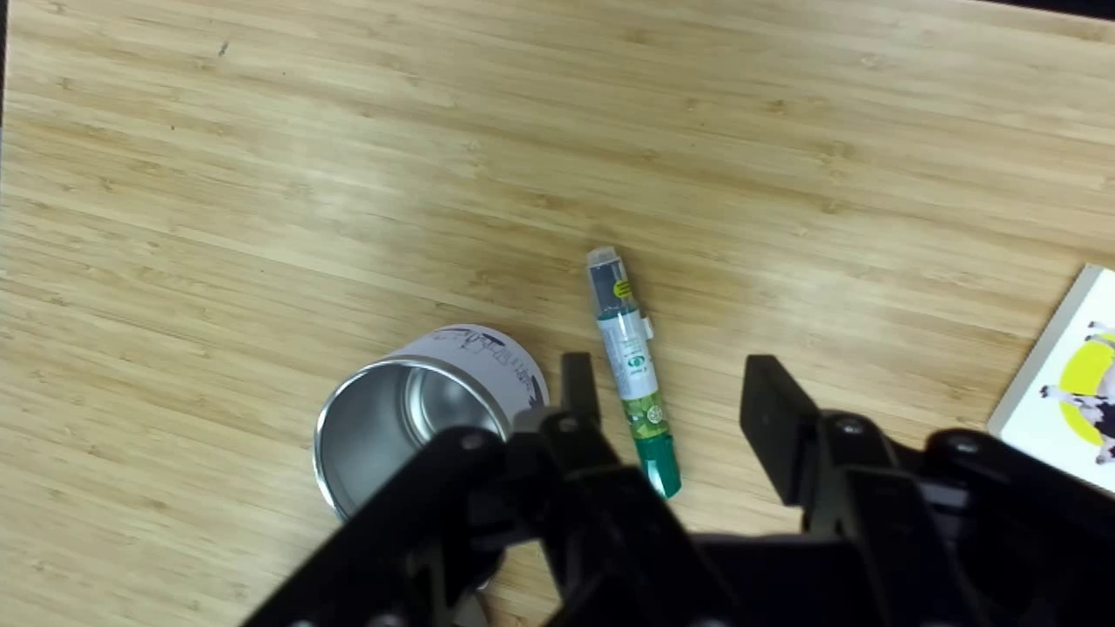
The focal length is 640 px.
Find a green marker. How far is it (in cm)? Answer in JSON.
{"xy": [625, 327], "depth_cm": 30.7}
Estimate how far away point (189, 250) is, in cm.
36.5
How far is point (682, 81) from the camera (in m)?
0.305
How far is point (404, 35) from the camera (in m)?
0.326
